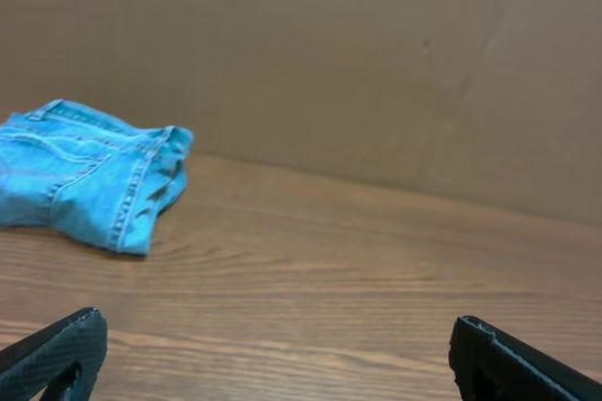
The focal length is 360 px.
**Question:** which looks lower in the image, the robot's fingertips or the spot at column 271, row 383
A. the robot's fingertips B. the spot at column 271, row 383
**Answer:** B

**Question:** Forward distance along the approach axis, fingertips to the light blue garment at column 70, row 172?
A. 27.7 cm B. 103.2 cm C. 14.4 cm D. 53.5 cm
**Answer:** A

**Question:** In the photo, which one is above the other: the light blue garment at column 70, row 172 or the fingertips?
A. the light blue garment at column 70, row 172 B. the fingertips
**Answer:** A

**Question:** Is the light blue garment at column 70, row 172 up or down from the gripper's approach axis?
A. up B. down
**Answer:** B

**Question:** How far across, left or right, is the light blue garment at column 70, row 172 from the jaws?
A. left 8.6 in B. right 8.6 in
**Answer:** A

